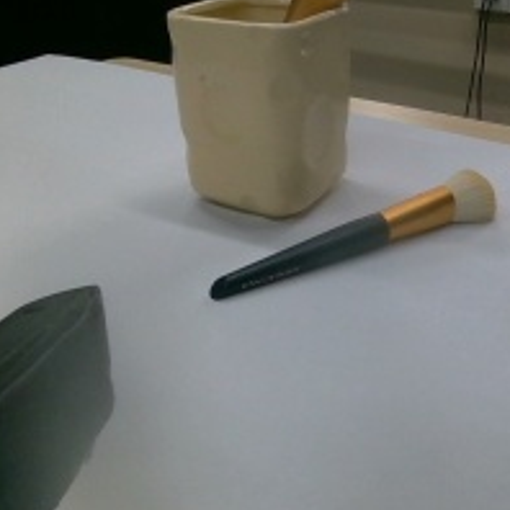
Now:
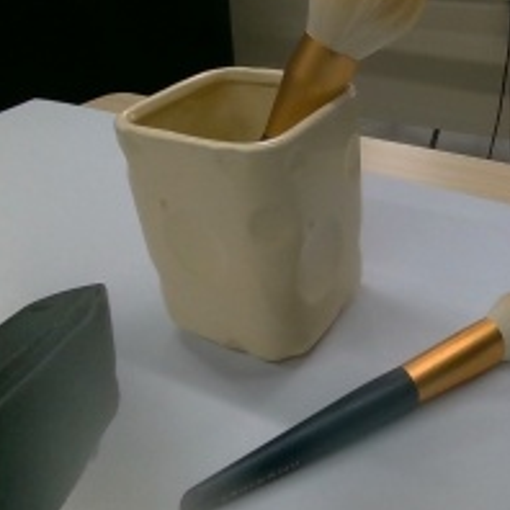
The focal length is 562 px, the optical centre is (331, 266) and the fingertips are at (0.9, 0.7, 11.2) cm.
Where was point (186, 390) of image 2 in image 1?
[208, 234]
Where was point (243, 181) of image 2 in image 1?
[268, 53]
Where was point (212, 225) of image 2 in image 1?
[240, 92]
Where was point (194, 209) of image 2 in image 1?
[227, 80]
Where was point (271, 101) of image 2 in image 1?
[284, 12]
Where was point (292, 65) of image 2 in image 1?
out of view
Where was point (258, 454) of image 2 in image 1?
[271, 259]
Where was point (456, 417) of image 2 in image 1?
[420, 252]
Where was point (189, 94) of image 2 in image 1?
[219, 8]
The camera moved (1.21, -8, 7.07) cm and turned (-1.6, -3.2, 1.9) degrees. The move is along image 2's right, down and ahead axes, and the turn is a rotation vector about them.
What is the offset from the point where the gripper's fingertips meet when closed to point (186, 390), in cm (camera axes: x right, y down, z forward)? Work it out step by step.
Same point in image 1: (208, 234)
Lens distortion: small
With the camera's turn undone = (208, 234) rotated by (1.6, 3.2, -1.9) degrees = (239, 222)
Parallax in y = 222 − 390 = -168 px
Pixels from centre = 222 − 266 = -44 px
Depth = (focal length × move down − pixels from centre × move ahead) ÷ parallax = (562 × (-8) − (-44) × 7.07) ÷ (-168) = (-4496 − (-311.08)) ÷ (-168) = -4184.92 ÷ (-168) = 24.9 cm
Right of the camera = (x − centre x) × depth ÷ focal length = (186 − 331) × 24.9 ÷ 562 = -6.4 cm
Down from the camera = (y − centre y) × depth ÷ focal length = (390 − 266) × 24.9 ÷ 562 = 5.5 cm
Offset = (right, down, depth) − fingertips = (-6.4, 5.5, 24.9) − (0.9, 0.7, 11.2) = (-7.3, 4.8, 13.7) cm
Is that point where the fingertips would close? no
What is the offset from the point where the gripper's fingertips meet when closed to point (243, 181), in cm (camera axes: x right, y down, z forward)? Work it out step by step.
Same point in image 1: (268, 53)
Lens distortion: small
With the camera's turn undone = (268, 53) rotated by (1.6, 3.2, -1.9) degrees = (292, 38)
Parallax in y = 38 − 181 = -143 px
Pixels from centre = 38 − 266 = -228 px
Depth = (focal length × move down − pixels from centre × move ahead) ÷ parallax = (562 × (-8) − (-228) × 7.07) ÷ (-143) = (-4496 − (-1611.96)) ÷ (-143) = -2884.04 ÷ (-143) = 20.2 cm
Right of the camera = (x − centre x) × depth ÷ focal length = (243 − 331) × 20.2 ÷ 562 = -3.2 cm
Down from the camera = (y − centre y) × depth ÷ focal length = (181 − 266) × 20.2 ÷ 562 = -3.1 cm
Offset = (right, down, depth) − fingertips = (-3.2, -3.1, 20.2) − (0.9, 0.7, 11.2) = (-4.1, -3.8, 9.0) cm
Is that point where the fingertips would close? no
